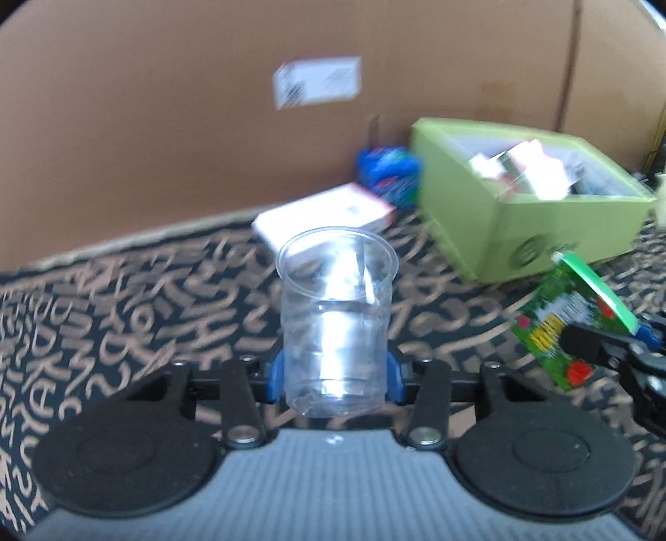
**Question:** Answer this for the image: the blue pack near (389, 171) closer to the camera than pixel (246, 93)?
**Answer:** no

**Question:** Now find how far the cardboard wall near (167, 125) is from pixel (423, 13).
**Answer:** 28.7 centimetres

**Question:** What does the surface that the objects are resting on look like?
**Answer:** It is covered with a dark cloth printed with lighter letters.

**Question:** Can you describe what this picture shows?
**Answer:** A black and grey gripper holds a clear plastic cup, with a green open box, a white box, a blue pack and a green packet nearby, and cardboard behind them.

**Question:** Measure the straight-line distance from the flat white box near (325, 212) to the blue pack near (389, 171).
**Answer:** 8.1 centimetres

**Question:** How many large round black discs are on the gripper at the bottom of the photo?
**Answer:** Two

